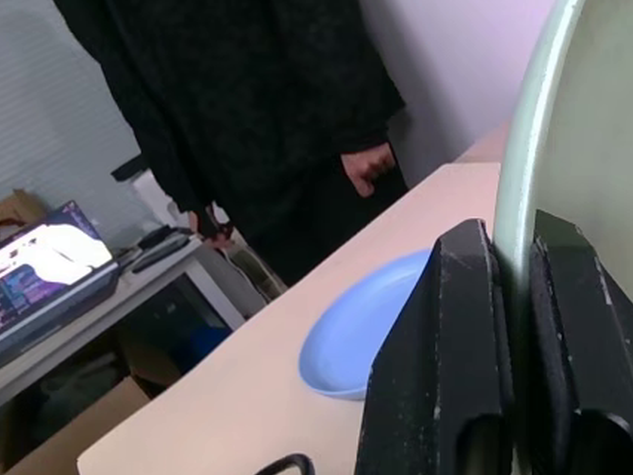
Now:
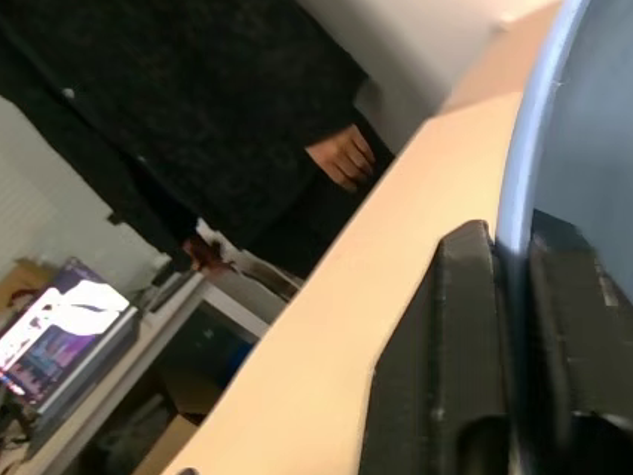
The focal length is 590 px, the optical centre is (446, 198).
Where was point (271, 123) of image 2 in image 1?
[308, 131]
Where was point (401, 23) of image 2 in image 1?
[449, 74]
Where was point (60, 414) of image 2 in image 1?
[17, 347]
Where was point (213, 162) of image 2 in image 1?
[246, 151]
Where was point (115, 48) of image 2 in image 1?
[191, 26]
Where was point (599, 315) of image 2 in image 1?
on the gripper
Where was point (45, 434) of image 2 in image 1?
out of view
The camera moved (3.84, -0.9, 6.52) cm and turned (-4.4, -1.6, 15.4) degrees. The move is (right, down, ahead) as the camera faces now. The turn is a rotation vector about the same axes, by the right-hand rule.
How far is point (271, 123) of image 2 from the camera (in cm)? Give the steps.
Match in image 1: (308, 131)
Lens distortion: small
With the camera's turn undone = (308, 131) rotated by (4.4, 1.6, -15.4) degrees = (305, 123)
Disparity in x = 305 - 271 = 34 px
Pixels from centre = 305 - 446 = -141 px
Depth = (focal length · move right - pixels from centre · move ahead) / disparity = (590 · 3.84 - (-141) · 6.52) / 34 = (2265.6 - (-919.32)) / 34 = 3184.92 / 34 = 93.7 cm
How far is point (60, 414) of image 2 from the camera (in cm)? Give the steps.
Match in image 1: (17, 347)
Lens distortion: too large to triangulate
Depth ≈ 122.6 cm
